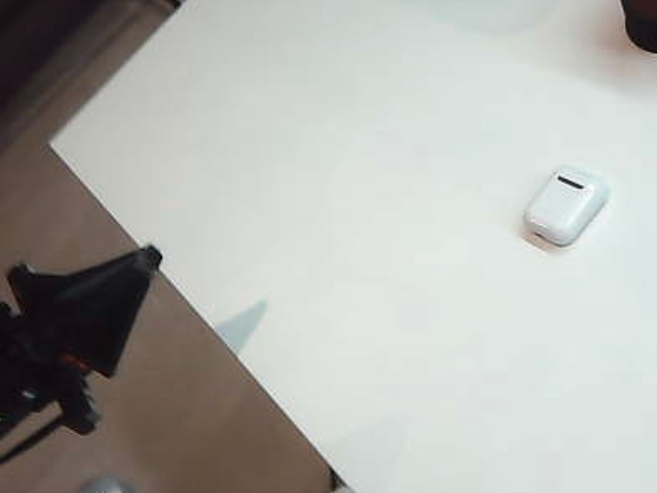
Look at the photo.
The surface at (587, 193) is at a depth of 51.1 cm.
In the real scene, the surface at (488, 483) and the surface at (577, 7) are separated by 40.2 cm, point to point.
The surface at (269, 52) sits 83.3 cm from the camera.
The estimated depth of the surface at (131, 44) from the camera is 266.0 cm.
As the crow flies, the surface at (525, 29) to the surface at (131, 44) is 222.9 cm.
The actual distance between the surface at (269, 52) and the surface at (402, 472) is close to 50.2 cm.
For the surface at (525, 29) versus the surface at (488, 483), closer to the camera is the surface at (488, 483).
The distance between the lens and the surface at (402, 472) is 49.9 cm.
